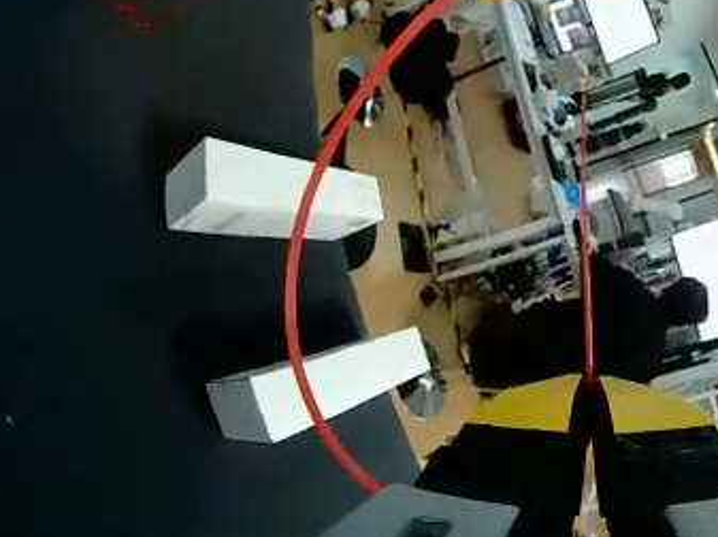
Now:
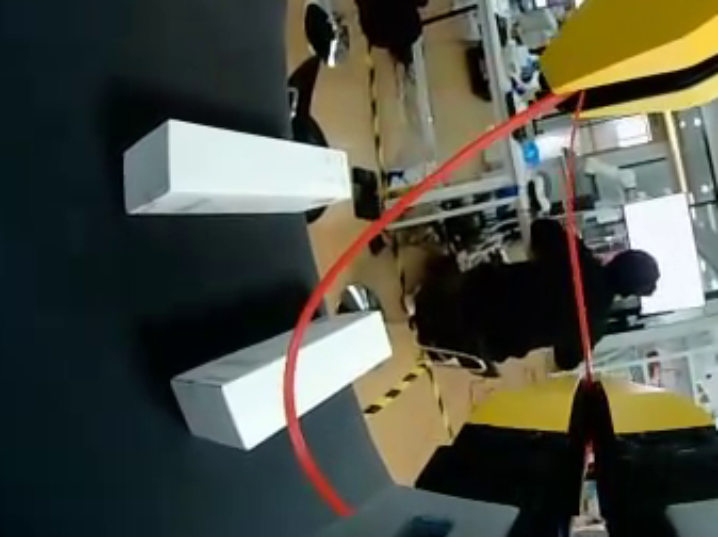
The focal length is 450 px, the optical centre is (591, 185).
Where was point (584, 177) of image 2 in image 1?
[634, 217]
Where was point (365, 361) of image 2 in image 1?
[400, 373]
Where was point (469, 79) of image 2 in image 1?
[508, 132]
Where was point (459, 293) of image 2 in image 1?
[511, 334]
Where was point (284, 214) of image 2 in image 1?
[321, 241]
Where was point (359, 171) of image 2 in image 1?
[404, 225]
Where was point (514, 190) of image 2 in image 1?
[559, 230]
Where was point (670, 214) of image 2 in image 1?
out of view
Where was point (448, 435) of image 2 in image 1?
hidden
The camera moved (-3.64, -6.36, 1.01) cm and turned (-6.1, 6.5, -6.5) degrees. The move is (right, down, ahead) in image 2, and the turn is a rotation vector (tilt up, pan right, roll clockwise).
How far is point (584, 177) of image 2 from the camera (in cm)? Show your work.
Same point in image 1: (634, 217)
Lens distortion: small
Without the rotation = (634, 217) rotated by (6.1, -6.5, 6.5) degrees = (582, 171)
Parallax in y = 171 - 177 = -6 px, too small to triangulate
Estimated depth: about 342.0 cm
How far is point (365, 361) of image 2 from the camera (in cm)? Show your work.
Same point in image 1: (400, 373)
Lens distortion: too large to triangulate
Estimated depth: about 46.1 cm
